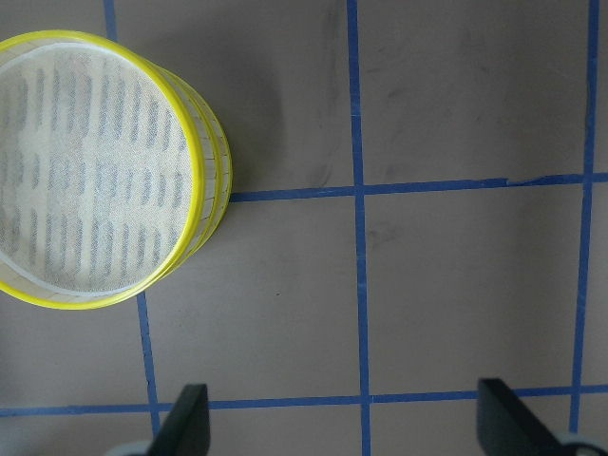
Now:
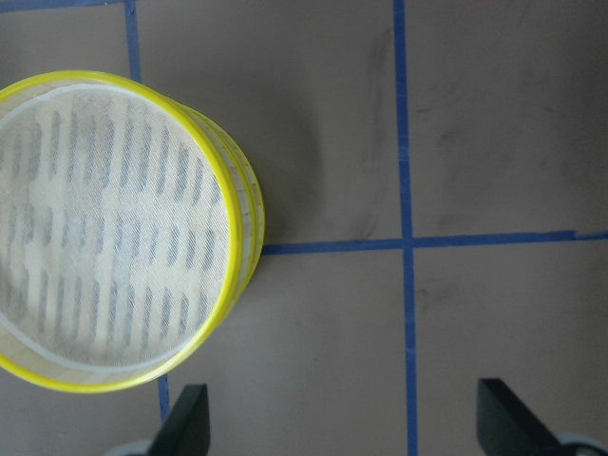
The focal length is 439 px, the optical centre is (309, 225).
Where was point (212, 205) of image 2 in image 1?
[180, 151]
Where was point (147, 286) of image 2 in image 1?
[124, 222]
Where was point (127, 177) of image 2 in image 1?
[105, 126]
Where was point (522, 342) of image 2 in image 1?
[460, 278]
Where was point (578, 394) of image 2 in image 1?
[508, 324]
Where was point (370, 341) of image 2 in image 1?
[326, 278]
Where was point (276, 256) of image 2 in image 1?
[243, 202]
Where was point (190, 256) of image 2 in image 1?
[161, 197]
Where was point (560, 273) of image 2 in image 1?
[494, 216]
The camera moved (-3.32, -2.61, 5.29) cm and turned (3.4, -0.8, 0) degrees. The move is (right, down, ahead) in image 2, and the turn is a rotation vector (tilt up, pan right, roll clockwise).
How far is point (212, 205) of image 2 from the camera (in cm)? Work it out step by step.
Match in image 1: (180, 151)
Lens distortion: small
With the camera's turn undone = (180, 151) rotated by (-3.4, 0.8, 0) degrees = (188, 178)
Disparity in y = 178 − 205 = -27 px
Pixels from centre = 178 − 225 = -47 px
Depth = (focal length × move down − pixels from centre × move ahead) / disparity = (439 × (-2.61) − (-47) × 5.29) / (-27) = (-1145.79 − (-248.63)) / (-27) = -897.16 / (-27) = 33.2 cm
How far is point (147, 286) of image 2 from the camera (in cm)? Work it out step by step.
Match in image 1: (124, 222)
Lens distortion: small
With the camera's turn undone = (124, 222) rotated by (-3.4, 0.8, 0) degrees = (131, 248)
Disparity in y = 248 − 286 = -38 px
Pixels from centre = 248 − 225 = 23 px
Depth = (focal length × move down − pixels from centre × move ahead) / disparity = (439 × (-2.61) − 23 × 5.29) / (-38) = (-1145.79 − 121.67) / (-38) = -1267.46 / (-38) = 33.4 cm
